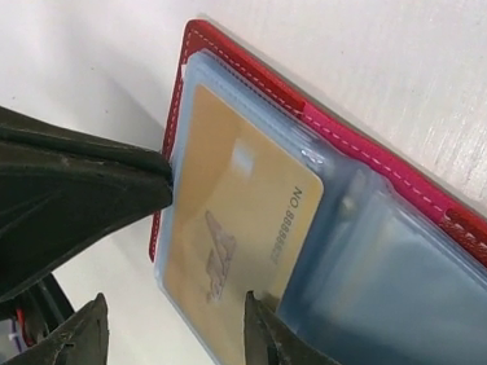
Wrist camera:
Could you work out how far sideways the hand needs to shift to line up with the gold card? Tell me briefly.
Best guess: 20 millimeters to the right.
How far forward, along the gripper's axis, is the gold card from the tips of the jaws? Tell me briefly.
Approx. 20 millimeters.
